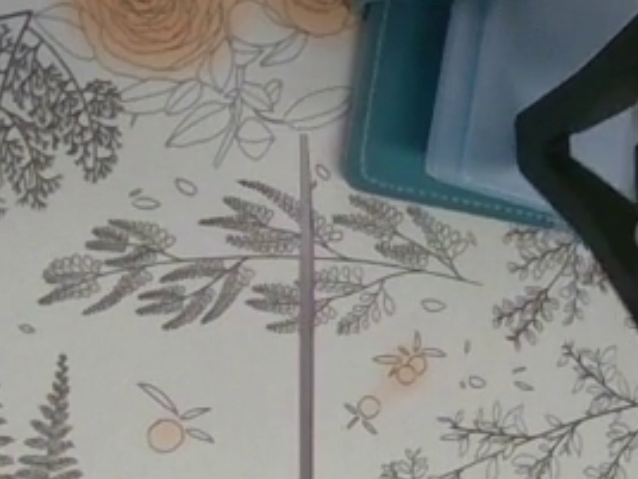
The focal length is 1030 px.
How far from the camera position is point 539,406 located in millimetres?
275

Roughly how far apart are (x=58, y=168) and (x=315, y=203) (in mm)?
62

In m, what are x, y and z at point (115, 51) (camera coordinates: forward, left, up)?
(0.239, 0.047, 0.043)

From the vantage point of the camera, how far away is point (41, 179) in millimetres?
232

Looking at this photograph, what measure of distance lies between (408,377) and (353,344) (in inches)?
0.69

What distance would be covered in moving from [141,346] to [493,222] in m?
0.10

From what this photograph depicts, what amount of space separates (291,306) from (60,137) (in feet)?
0.22

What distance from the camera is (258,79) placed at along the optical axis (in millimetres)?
250

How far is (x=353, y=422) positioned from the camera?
25.7 cm

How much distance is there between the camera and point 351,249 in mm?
257

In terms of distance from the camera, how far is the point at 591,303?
0.922ft

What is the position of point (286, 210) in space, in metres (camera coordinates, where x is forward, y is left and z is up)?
(0.252, 0.008, 0.007)

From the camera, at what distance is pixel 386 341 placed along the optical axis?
26.0 centimetres

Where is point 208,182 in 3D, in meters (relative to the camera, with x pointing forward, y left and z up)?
(0.245, 0.027, 0.013)

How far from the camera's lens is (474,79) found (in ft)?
0.80

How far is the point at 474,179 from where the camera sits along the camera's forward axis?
24.6cm

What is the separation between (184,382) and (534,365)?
95mm
